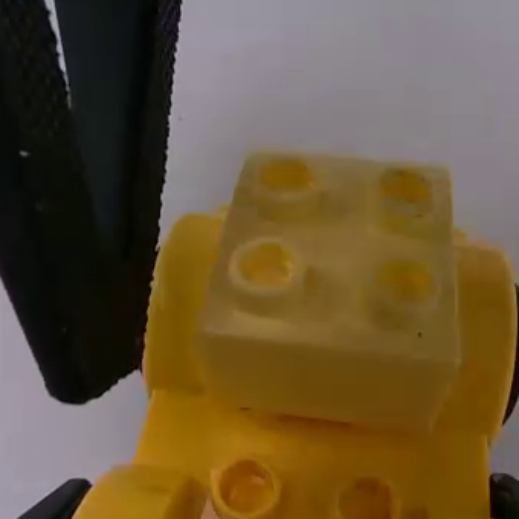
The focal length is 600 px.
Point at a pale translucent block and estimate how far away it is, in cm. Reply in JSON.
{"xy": [333, 293], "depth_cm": 7.8}
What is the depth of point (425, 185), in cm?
8.6
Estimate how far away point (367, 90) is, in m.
0.16
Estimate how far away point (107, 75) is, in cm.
6.9
